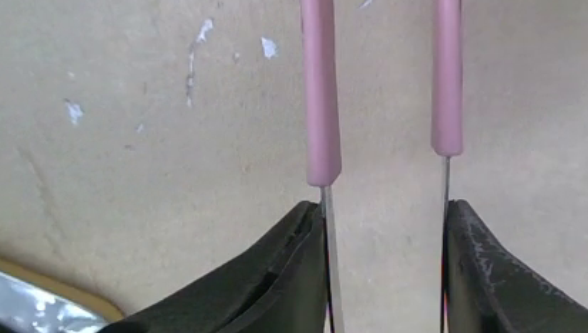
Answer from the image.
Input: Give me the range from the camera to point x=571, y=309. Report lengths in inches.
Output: 3.2
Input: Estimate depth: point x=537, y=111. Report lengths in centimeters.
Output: 19.8
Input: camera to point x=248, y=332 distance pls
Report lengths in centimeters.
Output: 7.7
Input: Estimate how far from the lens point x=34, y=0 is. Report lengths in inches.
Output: 8.5
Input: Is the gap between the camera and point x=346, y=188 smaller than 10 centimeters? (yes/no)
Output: no
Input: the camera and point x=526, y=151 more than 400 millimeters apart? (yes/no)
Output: no
